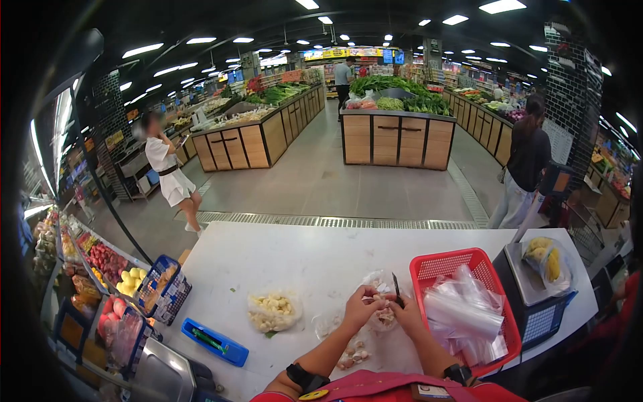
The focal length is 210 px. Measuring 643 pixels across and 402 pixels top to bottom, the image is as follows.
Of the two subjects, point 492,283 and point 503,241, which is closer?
point 492,283

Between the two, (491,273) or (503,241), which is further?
(503,241)

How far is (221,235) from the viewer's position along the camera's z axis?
87.7cm

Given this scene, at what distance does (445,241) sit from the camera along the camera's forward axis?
786 mm

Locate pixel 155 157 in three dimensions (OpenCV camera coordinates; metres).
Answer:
(-1.502, -0.468, 1.195)

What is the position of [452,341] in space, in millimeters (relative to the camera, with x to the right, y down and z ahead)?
(346, 378, 444)

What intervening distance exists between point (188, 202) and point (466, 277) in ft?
7.294

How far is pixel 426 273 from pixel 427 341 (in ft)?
0.977

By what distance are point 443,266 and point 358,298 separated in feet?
1.238

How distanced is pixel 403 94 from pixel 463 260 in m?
2.822

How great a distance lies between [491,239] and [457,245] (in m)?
0.216

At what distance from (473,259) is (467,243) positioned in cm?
20.6

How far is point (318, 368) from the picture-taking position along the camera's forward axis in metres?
0.316

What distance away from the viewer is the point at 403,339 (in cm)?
49.9

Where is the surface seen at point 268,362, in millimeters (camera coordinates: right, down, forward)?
(-196, 445, 471)

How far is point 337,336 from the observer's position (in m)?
0.344

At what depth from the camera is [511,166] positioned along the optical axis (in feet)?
3.685

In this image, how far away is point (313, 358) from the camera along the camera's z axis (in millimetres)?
329

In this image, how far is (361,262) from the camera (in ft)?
2.374

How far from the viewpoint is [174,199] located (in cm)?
145.6
